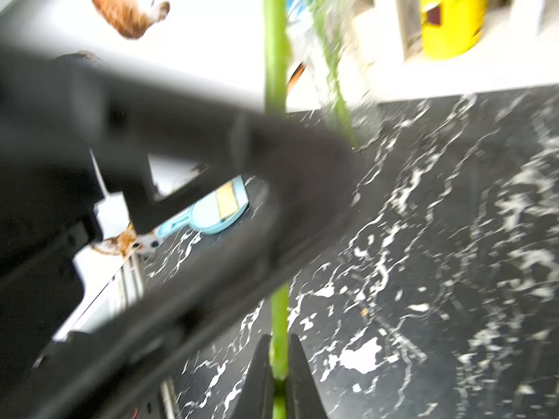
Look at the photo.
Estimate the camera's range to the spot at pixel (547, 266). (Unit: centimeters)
~20.3 centimeters
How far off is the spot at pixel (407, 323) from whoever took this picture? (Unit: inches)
~9.2 inches
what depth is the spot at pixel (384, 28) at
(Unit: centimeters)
~38.3 centimeters
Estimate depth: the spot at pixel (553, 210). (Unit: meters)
~0.221 meters
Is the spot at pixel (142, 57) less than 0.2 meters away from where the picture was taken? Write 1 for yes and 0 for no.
0
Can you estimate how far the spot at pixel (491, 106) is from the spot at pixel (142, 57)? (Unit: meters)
~0.599 meters
